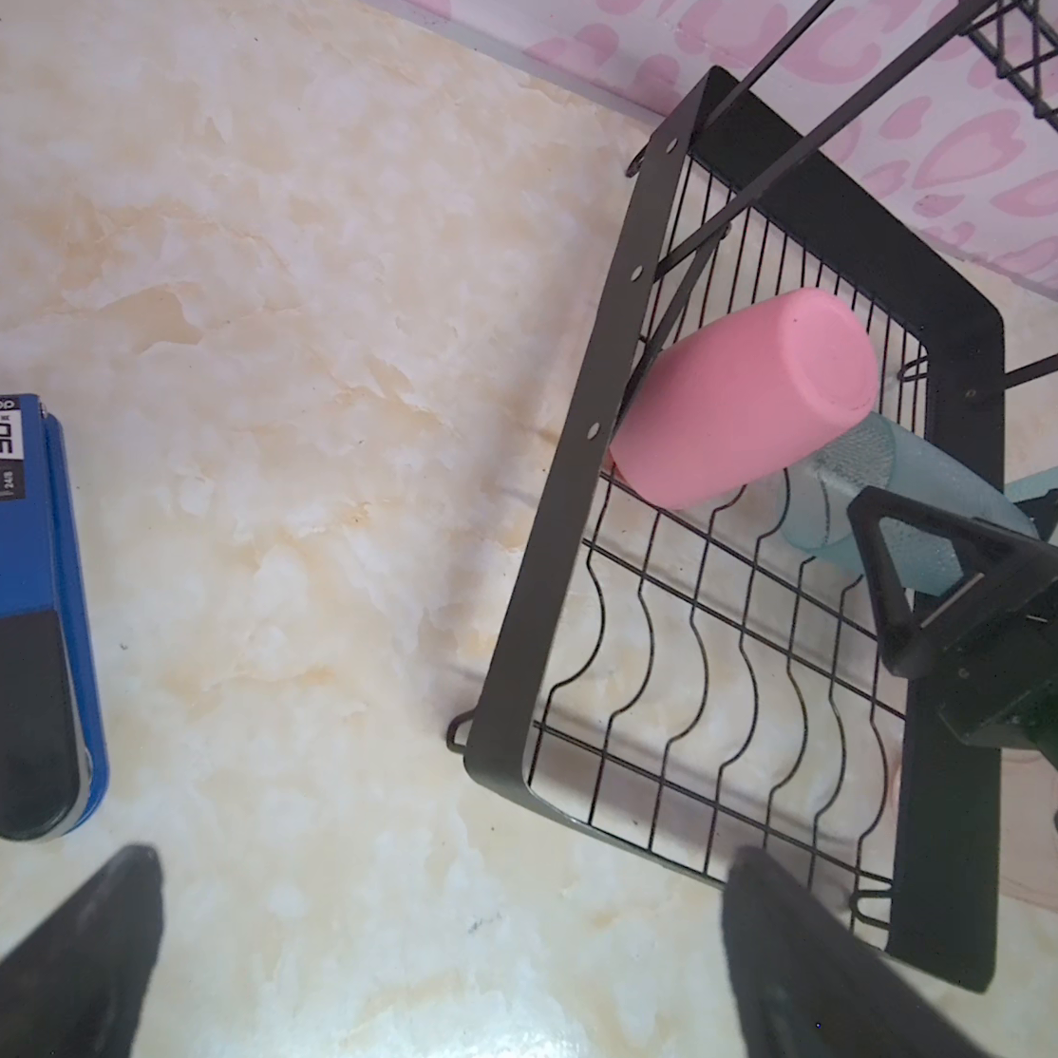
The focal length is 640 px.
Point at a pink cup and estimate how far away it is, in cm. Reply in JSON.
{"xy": [760, 387], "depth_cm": 26.3}
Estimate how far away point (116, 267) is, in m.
0.291
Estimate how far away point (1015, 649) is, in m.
0.226
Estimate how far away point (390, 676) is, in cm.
29.9
